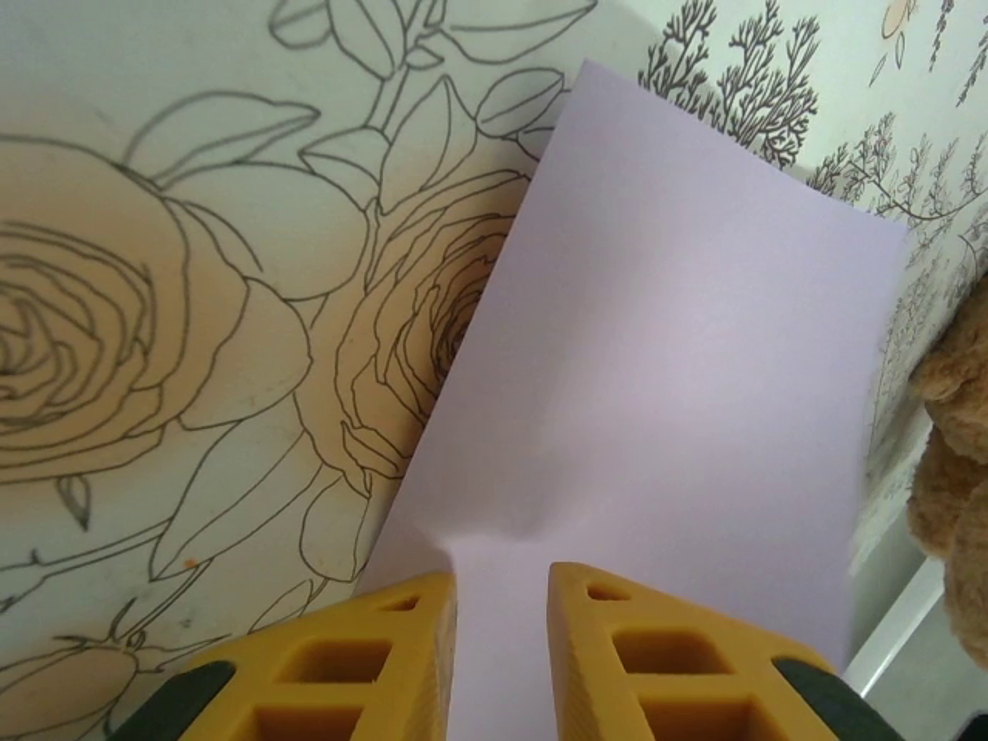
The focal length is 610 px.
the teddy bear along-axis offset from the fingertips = 17.4 cm.
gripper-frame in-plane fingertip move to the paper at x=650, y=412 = Right 2.6 cm; up 2.1 cm.
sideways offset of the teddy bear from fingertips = Right 22.5 cm.
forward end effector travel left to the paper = 2.1 cm.
